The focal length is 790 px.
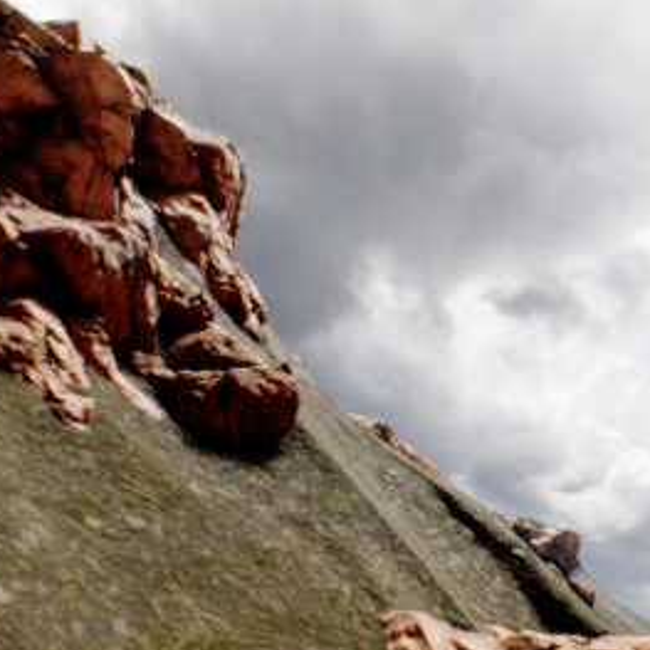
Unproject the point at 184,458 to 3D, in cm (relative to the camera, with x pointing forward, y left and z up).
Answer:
(3613, 588, -609)

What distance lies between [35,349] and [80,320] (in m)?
4.87

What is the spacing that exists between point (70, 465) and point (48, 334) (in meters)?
7.95

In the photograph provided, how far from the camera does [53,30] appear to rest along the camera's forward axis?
191 feet

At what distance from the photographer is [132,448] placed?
111ft

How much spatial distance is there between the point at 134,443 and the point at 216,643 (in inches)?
442

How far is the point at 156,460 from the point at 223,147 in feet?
133

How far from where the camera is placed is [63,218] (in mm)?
44126

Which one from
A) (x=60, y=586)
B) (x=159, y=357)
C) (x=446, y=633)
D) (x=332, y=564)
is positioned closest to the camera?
(x=60, y=586)

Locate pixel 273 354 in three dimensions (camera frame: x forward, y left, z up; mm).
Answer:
(69713, 3883, -2951)

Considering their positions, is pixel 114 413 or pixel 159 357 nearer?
pixel 114 413

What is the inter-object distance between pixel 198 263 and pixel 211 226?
4.06 m

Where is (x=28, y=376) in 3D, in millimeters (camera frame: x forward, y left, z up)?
(33289, 11036, -2295)

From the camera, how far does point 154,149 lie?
64909mm

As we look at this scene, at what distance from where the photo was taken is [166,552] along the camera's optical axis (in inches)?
1121

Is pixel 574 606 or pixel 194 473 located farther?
pixel 574 606

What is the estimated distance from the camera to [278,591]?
30.2m

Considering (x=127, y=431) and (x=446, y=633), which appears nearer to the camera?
(x=446, y=633)

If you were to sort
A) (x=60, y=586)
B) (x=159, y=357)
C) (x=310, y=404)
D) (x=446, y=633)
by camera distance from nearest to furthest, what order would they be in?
(x=60, y=586)
(x=446, y=633)
(x=159, y=357)
(x=310, y=404)

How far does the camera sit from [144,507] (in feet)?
99.3

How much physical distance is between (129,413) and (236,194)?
39.2 metres

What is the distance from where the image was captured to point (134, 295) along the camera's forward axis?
4238cm

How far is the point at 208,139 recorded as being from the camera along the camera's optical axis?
70102 millimetres
